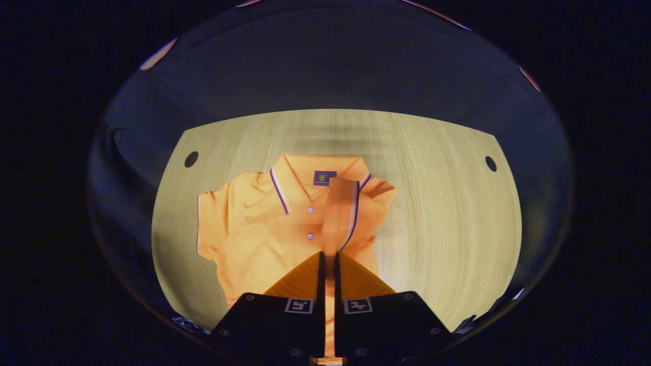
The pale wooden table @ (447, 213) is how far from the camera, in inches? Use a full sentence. The camera sees the pale wooden table @ (447, 213) at a depth of 9.9 in.
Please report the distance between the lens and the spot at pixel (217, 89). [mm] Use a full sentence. Along the camera's viewing axis, the spot at pixel (217, 89) is 250 mm out.
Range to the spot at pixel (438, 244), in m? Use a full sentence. The distance from the camera to the spot at pixel (438, 244) is 0.230 m.
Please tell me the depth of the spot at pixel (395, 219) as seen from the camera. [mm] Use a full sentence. The depth of the spot at pixel (395, 219) is 257 mm.
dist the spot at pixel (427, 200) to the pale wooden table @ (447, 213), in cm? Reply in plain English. Straight-line distance, the spot at pixel (427, 200) to the pale wooden table @ (447, 213): 5.7 cm.
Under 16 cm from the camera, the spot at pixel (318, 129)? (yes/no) no
